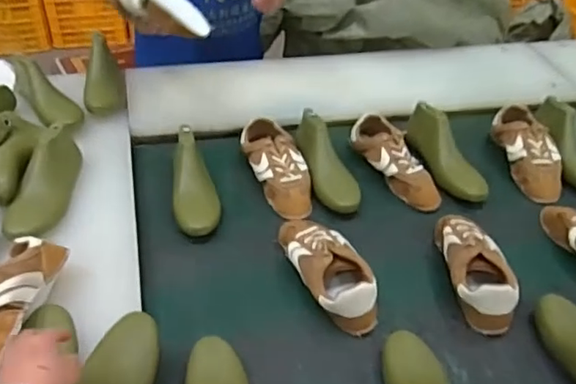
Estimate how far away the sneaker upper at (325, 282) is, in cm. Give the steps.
Opposite edges: (286, 221), (369, 332)
Physical size ≈ 21.6 cm
Size in pixels = √((369 − 286)² + (332 − 221)²) = 139 px
Focal length ≈ 550 px
Depth = focal length × physical size ÷ size in pixels = 550 × 21.6 ÷ 139 = 85.5 cm
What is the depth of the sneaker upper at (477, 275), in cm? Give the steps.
Opposite edges: (455, 214), (503, 335)
Physical size ≈ 20.1 cm
Size in pixels = √((503 − 455)² + (335 − 214)²) = 130 px
Depth = focal length × physical size ÷ size in pixels = 550 × 20.1 ÷ 130 = 85.0 cm
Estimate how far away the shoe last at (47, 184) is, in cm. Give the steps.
Opposite edges: (66, 128), (13, 239)
Physical size ≈ 20.7 cm
Size in pixels = √((66 − 13)² + (239 − 128)²) = 123 px
Depth = focal length × physical size ÷ size in pixels = 550 × 20.7 ÷ 123 = 92.6 cm
